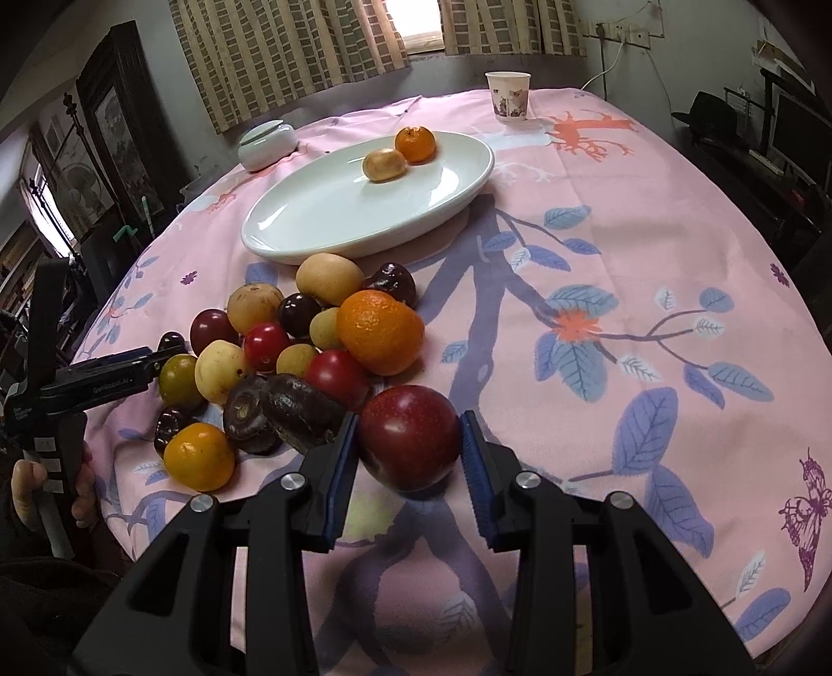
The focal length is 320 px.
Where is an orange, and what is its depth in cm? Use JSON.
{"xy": [415, 143], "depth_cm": 30.7}
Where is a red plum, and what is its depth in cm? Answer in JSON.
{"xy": [408, 437], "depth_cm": 9.9}
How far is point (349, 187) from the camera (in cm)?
33.1
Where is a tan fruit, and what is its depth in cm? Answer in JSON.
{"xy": [384, 165], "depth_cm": 29.8}
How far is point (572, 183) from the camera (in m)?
0.24
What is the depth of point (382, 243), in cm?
21.0
